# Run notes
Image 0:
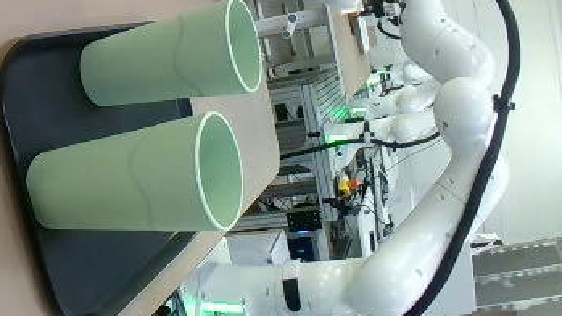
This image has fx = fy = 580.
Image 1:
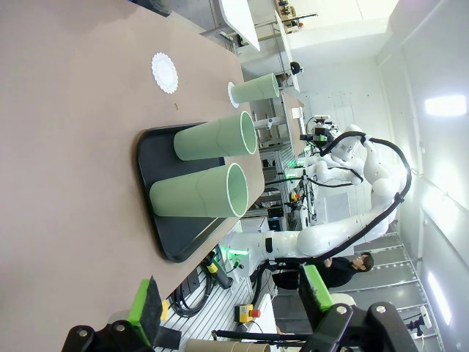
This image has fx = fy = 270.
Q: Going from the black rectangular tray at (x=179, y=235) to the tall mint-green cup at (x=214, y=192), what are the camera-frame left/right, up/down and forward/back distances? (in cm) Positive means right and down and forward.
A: [+7.9, -9.3, -13.7]
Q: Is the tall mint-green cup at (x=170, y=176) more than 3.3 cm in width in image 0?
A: Yes
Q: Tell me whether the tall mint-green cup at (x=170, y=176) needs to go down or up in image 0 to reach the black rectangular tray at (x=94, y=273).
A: down
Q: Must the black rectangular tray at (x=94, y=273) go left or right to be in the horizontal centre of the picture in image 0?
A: right
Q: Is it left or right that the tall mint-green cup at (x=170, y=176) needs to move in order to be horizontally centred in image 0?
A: right
